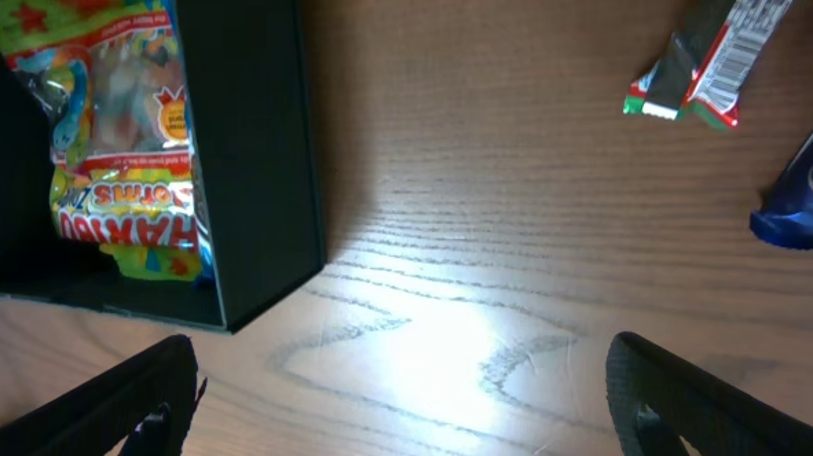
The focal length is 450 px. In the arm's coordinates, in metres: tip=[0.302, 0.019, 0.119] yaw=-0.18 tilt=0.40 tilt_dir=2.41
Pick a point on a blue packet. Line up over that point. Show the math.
Blue packet: pixel (794, 223)
Where the gripper would land: (490, 221)
Gap right in the picture ≈ 0.111 m
Gap up in the picture ≈ 0.014 m
Picture right, in the arm's axes = (cos(yaw), sin(yaw)) = (cos(-0.18), sin(-0.18)) = (0.984, -0.179)
Picture up, in the arm's axes = (-sin(yaw), cos(yaw)) = (0.179, 0.984)
Move = gap right · picture right + gap up · picture up = 0.111 · (0.984, -0.179) + 0.014 · (0.179, 0.984) = (0.112, -0.006) m
Goal = tip + move = (0.302, 0.019) + (0.112, -0.006) = (0.414, 0.013) m
Length of the move = √(0.112² + (-0.006)²) = 0.112 m
Lined up to begin with (within 0.02 m)? 0.112 ≥ 0.02, so no
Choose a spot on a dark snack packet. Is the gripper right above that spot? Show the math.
Dark snack packet: pixel (694, 80)
Where the gripper would land: (490, 221)
Gap right in the picture ≈ 0.072 m
Gap up in the picture ≈ 0.064 m
Picture right, in the arm's axes = (cos(yaw), sin(yaw)) = (cos(-0.18), sin(-0.18)) = (0.984, -0.179)
Picture up, in the arm's axes = (-sin(yaw), cos(yaw)) = (0.179, 0.984)
Move = gap right · picture right + gap up · picture up = 0.072 · (0.984, -0.179) + 0.064 · (0.179, 0.984) = (0.082, 0.050) m
Goal = tip + move = (0.302, 0.019) + (0.082, 0.050) = (0.384, 0.069) m
Length of the move = √(0.082² + 0.050²) = 0.096 m
Lined up (within 0.02 m)? 0.096 ≥ 0.02, so no
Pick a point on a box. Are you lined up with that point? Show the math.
Box: pixel (24, 264)
Where the gripper would land: (490, 221)
Gap right in the picture ≈ -0.285 m
Gap up in the picture ≈ -0.045 m
Picture right, in the arm's axes = (cos(yaw), sin(yaw)) = (cos(-0.18), sin(-0.18)) = (0.984, -0.179)
Picture up, in the arm's axes = (-sin(yaw), cos(yaw)) = (0.179, 0.984)
Move = gap right · picture right + gap up · picture up = -0.285 · (0.984, -0.179) + (-0.045) · (0.179, 0.984) = (-0.288, 0.007) m
Goal = tip + move = (0.302, 0.019) + (-0.288, 0.007) = (0.014, 0.026) m
Length of the move = √((-0.288)² + 0.007²) = 0.288 m
Lined up (within 0.02 m)? 0.288 ≥ 0.02, so no
